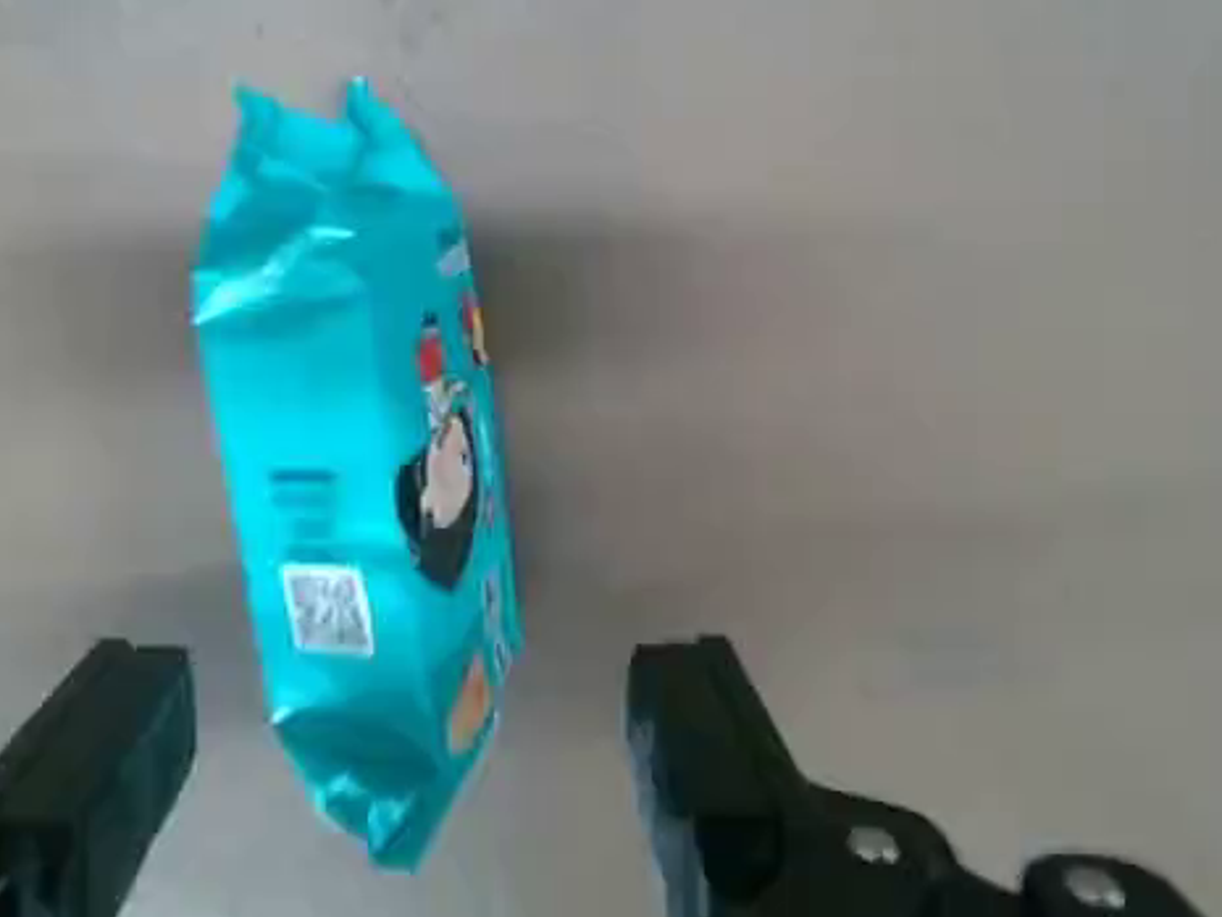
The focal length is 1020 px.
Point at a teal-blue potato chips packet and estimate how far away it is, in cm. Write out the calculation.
Position in the image: (356, 490)
Opposite edges: (298, 109), (435, 834)
Size in pixels = sqrt((435 - 298)^2 + (834 - 109)^2) = 738 px
Actual size ≈ 12.2 cm
Depth = focal length * actual size / size in pixels = 1020 * 12.2 / 738 = 16.9 cm
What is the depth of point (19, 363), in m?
0.195
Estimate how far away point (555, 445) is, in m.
0.207
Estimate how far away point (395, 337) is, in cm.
15.7
